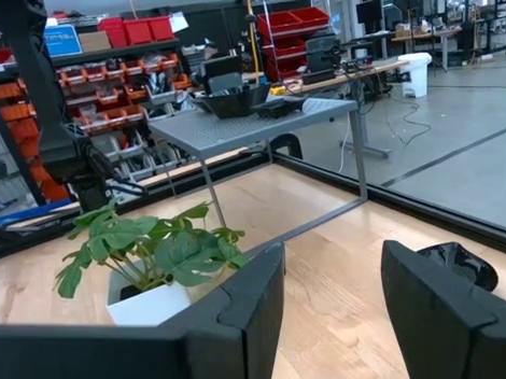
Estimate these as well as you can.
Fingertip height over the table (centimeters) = 18.8
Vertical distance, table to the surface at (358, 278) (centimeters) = 0.0
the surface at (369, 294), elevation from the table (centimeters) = 0.0
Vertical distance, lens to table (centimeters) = 25.1
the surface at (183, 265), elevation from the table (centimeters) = 9.4
